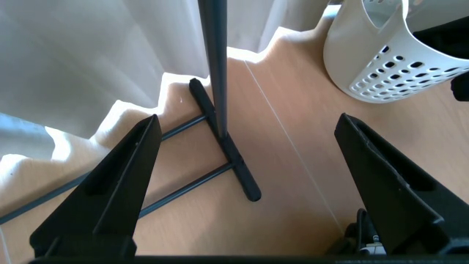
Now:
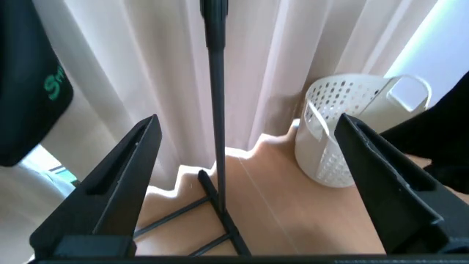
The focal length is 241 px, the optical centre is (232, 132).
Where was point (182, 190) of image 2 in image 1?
[168, 105]
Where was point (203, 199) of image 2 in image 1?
[197, 119]
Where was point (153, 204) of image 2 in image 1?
[132, 124]
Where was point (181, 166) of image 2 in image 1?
[165, 75]
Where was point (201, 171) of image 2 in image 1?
[193, 80]
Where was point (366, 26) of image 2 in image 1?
out of view
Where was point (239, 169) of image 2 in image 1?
[245, 77]
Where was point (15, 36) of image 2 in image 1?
out of view
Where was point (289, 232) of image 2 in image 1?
[308, 159]
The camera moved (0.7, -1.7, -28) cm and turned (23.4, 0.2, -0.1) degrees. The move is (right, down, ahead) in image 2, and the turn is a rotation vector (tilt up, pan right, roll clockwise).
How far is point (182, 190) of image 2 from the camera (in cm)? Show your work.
Same point in image 1: (168, 105)
Lens distortion: small
Without the rotation = (168, 105) rotated by (-23.4, -0.2, 0.1) degrees = (165, 206)
Disparity in x = 165 − 182 = -17 px
Pixels from centre = 165 − 232 = -67 px
Depth = (focal length × move right − pixels from centre × move ahead) / disparity = (241 × 0.7 − (-67) × (-28)) / (-17) = (168.7 − 1876) / (-17) = -1707.3 / (-17) = 100.4 cm
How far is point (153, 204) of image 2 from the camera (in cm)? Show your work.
Same point in image 1: (132, 124)
Lens distortion: small
Without the rotation = (132, 124) rotated by (-23.4, -0.2, 0.1) degrees = (123, 227)
Disparity in x = 123 − 153 = -30 px
Pixels from centre = 123 − 232 = -109 px
Depth = (focal length × move right − pixels from centre × move ahead) / disparity = (241 × 0.7 − (-109) × (-28)) / (-30) = (168.7 − 3052) / (-30) = -2883.3 / (-30) = 96.1 cm
